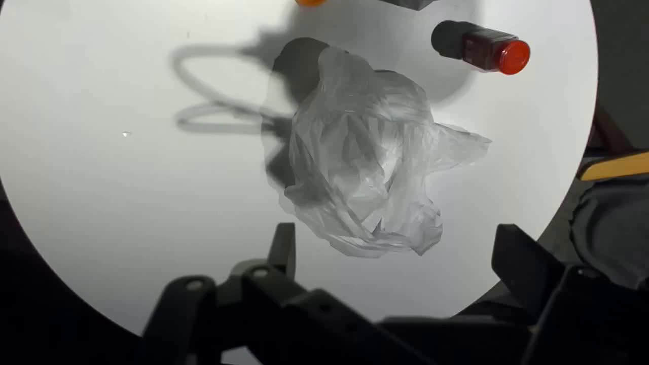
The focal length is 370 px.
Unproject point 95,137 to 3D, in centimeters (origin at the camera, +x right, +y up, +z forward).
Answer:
(-34.6, 7.2, 55.8)

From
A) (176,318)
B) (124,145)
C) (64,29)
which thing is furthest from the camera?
(124,145)

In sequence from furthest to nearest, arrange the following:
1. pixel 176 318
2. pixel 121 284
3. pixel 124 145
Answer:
pixel 121 284, pixel 124 145, pixel 176 318

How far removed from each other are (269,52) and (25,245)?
530mm

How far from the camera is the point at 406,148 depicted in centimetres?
60.7

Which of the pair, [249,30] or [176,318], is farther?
[249,30]

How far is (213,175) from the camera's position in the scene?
618 millimetres

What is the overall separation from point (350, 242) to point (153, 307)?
1.380 ft

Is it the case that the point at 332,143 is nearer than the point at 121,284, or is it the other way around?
the point at 332,143

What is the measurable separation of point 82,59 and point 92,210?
249 millimetres

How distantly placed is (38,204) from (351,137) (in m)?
0.51

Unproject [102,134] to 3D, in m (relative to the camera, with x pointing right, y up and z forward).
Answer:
(-0.334, 0.076, 0.557)

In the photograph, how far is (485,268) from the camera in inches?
33.04

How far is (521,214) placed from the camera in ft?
2.53

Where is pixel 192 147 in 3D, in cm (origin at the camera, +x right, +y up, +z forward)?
(-21.1, 5.9, 58.9)

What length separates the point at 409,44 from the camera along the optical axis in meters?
0.56

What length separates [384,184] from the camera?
0.63m

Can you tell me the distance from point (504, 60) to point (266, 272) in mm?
485

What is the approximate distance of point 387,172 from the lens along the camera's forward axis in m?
0.63

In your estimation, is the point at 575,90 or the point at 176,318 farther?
the point at 575,90

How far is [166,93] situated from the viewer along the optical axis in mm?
542

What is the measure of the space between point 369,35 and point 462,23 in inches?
5.56

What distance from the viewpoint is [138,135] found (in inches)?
22.30
